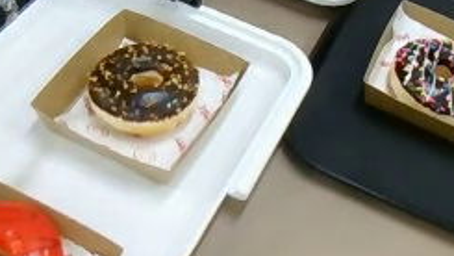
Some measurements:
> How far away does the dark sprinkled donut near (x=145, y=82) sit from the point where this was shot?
About 54.1 cm
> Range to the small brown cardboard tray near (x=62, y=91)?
About 52.9 cm
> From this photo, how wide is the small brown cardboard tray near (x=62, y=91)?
About 13.1 cm
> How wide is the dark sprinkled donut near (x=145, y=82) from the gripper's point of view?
About 9.1 cm
